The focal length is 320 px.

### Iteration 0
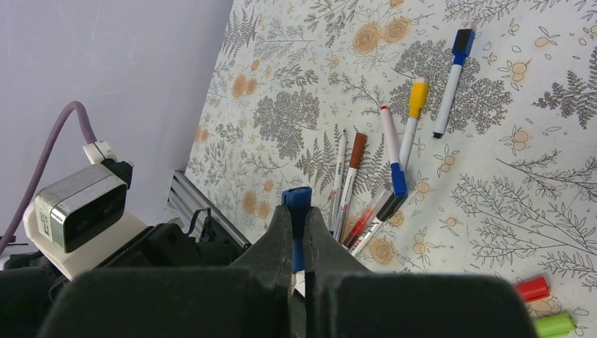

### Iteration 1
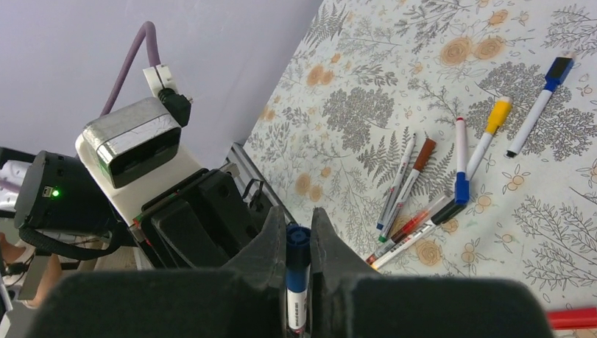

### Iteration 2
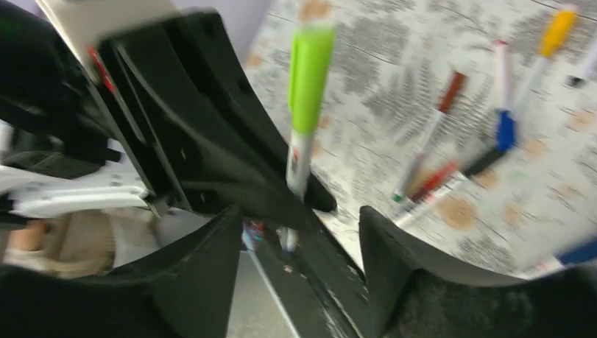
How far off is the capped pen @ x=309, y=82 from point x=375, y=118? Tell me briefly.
~0.285 m
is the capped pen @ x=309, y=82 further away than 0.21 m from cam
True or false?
false
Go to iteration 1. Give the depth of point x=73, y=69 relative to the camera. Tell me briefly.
0.590 m, roughly.
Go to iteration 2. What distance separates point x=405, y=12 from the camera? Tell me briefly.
Approximately 0.379 m.
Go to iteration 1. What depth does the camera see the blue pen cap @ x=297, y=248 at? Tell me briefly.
0.130 m or so.
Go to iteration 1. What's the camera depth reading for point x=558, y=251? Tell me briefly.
Somewhere near 0.270 m.
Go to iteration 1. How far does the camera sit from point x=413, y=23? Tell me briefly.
Approximately 0.470 m.
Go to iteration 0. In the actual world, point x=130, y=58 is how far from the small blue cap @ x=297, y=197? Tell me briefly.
Somewhere around 0.619 m.
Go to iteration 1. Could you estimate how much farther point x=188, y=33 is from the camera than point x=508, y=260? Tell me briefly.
by 0.347 m
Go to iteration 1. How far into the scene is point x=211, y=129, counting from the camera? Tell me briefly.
Maybe 0.763 m.
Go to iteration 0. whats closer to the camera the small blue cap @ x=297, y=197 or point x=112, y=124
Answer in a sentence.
That would be the small blue cap @ x=297, y=197.
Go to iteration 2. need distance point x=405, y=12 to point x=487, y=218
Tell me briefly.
Best guess: 0.255 m.
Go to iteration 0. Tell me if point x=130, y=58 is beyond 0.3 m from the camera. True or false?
true
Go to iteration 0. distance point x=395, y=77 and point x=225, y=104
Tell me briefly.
Around 0.364 m.
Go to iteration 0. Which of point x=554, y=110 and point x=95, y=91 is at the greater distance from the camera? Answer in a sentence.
Point x=95, y=91 is further away.
